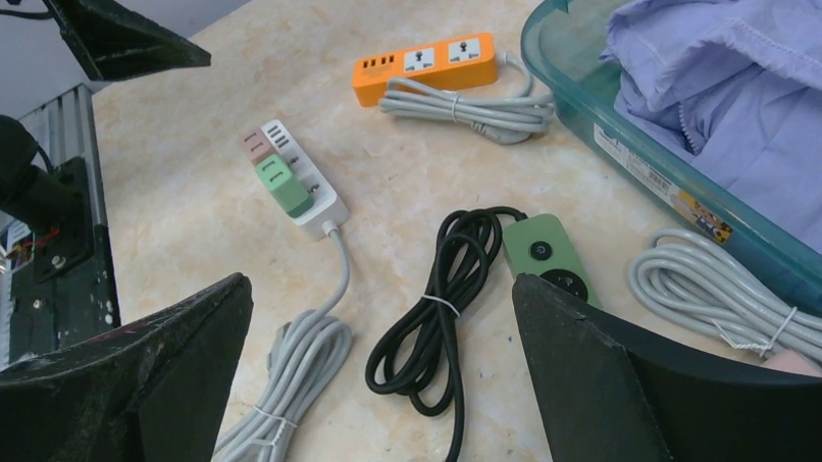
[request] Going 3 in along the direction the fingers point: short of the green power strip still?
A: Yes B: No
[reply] A
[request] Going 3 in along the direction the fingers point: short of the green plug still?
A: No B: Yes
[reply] B
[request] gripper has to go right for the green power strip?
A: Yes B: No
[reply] A
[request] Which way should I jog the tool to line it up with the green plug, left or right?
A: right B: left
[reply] B
